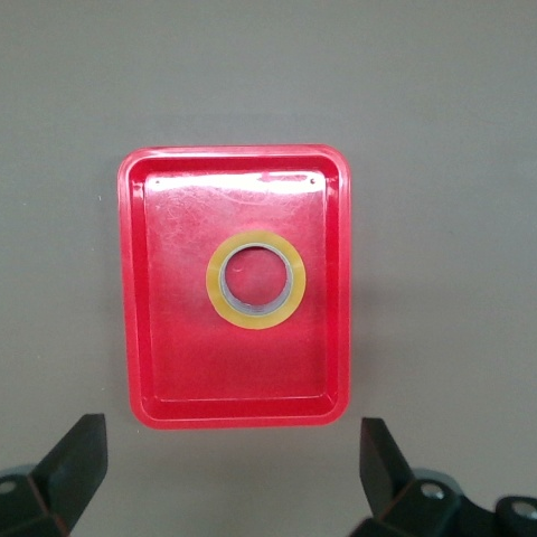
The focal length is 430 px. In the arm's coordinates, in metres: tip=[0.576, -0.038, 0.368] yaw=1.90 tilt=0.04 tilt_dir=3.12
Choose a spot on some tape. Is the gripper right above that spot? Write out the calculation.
Tape: pixel (246, 316)
Spot straight below the gripper: (250, 295)
Gap right in the image ≈ -0.004 m
Gap up in the image ≈ -0.017 m
Image right, in the arm's axes = (cos(yaw), sin(yaw)) = (cos(1.90), sin(1.90)) = (-0.323, 0.946)
Image up, in the arm's axes = (-sin(yaw), cos(yaw)) = (-0.946, -0.323)
Move = gap right * image right + gap up * image up = -0.004 * (-0.323, 0.946) + (-0.017) * (-0.946, -0.323) = (0.017, 0.002) m
Target = tip + move = (0.576, -0.038) + (0.017, 0.002) = (0.593, -0.036) m
Distance to move = sqrt(0.017^2 + 0.002^2) = 0.017 m
Lined up (within 0.02 m)? 0.017 < 0.02, so yes
